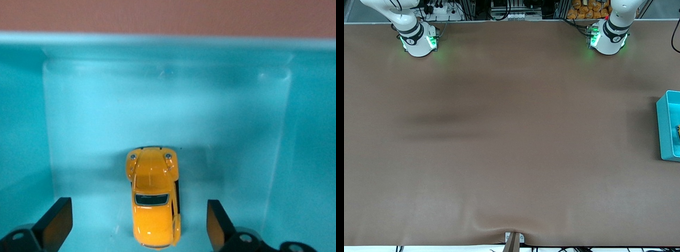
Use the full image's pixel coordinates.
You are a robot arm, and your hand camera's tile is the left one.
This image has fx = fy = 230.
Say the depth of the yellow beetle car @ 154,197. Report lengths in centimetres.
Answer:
19.8 cm
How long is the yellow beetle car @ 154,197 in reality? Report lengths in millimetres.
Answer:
94 mm
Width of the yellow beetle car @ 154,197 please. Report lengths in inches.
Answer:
1.7 in
